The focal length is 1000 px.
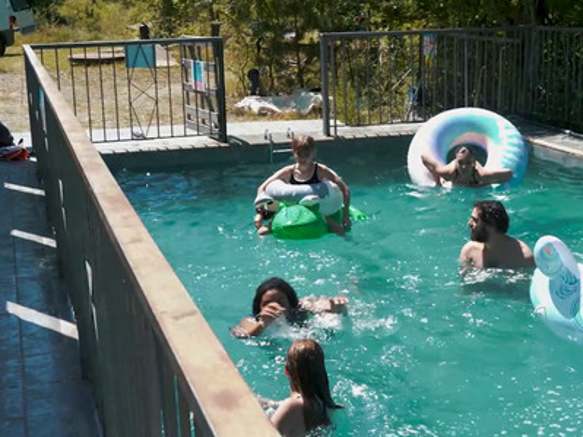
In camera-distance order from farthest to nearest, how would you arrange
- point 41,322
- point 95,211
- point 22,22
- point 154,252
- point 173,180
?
point 22,22 > point 173,180 > point 41,322 > point 95,211 > point 154,252

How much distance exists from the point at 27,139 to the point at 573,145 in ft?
22.8

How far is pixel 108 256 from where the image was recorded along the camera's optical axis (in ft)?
8.92

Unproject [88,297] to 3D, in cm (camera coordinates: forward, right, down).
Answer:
(413, -83, 32)

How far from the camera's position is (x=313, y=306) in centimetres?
715

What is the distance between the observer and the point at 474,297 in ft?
25.1

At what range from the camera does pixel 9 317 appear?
5.50 m

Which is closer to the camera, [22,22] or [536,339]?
[536,339]

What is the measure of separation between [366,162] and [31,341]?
820 cm

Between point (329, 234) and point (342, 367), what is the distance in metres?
2.87

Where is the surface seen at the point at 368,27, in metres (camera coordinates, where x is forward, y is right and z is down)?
(17.74, 1.38, -3.40)

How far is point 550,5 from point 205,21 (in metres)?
8.45

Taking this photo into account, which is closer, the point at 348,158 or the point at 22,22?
the point at 348,158

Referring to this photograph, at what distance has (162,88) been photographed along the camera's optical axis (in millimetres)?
20074

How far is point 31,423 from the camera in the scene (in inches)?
163

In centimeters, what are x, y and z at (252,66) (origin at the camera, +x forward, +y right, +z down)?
(1975, -77, -299)

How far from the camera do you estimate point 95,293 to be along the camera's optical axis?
3393 millimetres

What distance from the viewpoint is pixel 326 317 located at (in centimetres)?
713

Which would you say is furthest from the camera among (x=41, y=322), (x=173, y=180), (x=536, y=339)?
(x=173, y=180)

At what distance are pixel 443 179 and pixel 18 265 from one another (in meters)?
5.39

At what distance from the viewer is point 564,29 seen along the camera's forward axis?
1246 centimetres

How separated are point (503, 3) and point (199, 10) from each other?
24.4ft

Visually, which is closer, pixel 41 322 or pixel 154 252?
pixel 154 252
